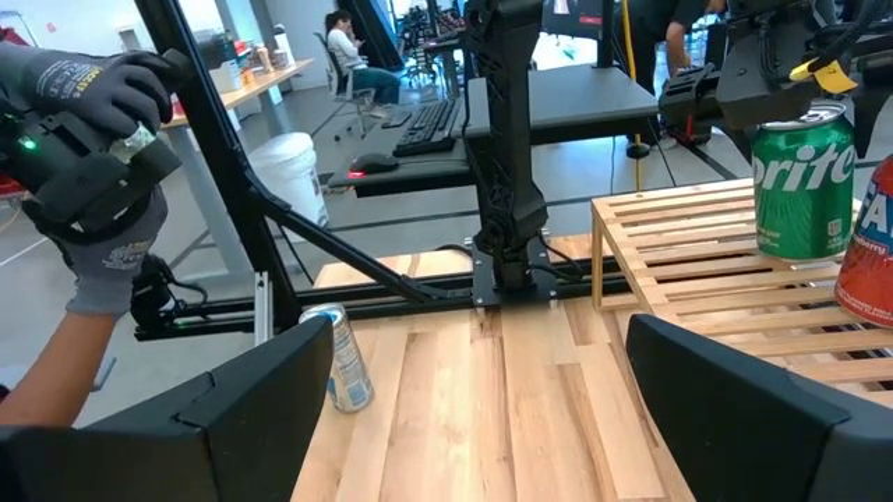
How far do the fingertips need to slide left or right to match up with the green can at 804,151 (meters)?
0.263 meters to the right, roughly.
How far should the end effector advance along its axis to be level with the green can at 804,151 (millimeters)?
Approximately 248 millimeters.
